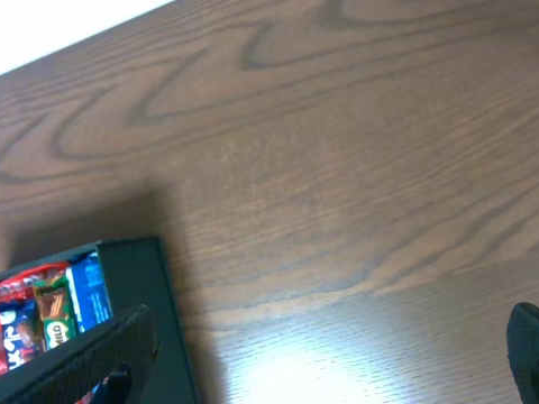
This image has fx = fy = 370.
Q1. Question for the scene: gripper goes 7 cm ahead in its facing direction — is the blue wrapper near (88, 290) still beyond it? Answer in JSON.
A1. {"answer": true}

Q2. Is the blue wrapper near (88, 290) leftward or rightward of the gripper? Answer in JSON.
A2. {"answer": "left"}

